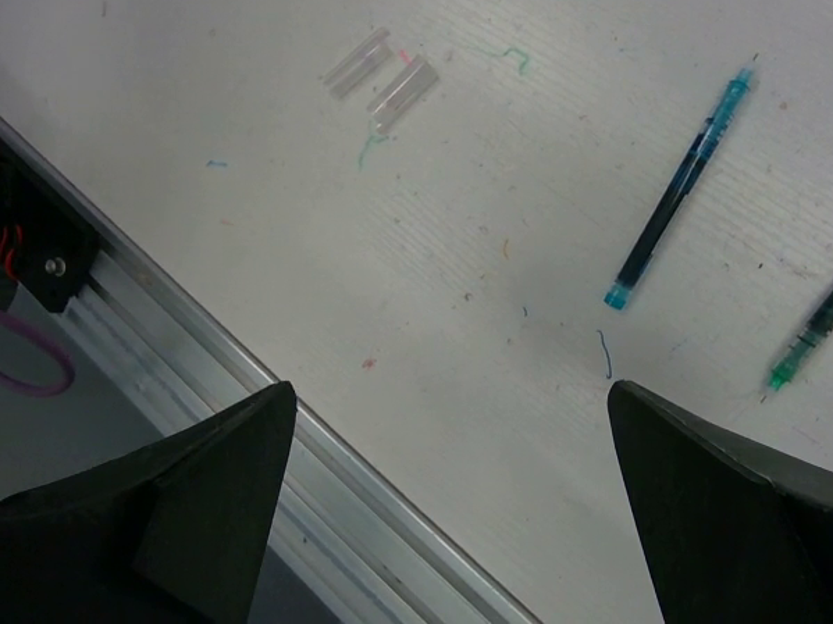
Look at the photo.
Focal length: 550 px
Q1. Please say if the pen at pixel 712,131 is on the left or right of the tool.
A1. Right, that's it.

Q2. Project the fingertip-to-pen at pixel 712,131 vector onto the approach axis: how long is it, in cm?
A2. I'd say 12.3 centimeters.

